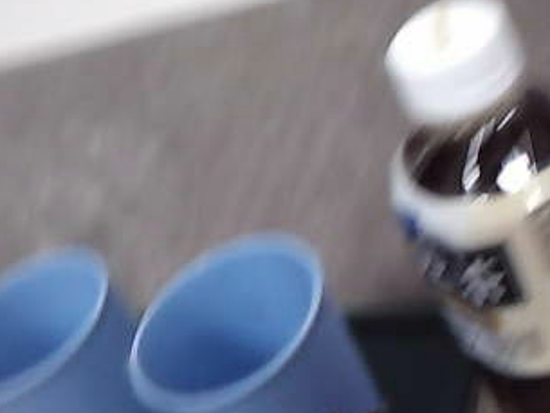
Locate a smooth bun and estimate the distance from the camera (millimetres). No smooth bun in view, so I can't say.
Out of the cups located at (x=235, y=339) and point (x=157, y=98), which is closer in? The cups located at (x=235, y=339).
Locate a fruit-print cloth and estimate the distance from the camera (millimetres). There isn't a fruit-print cloth in this view.
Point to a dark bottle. (x=536, y=258)
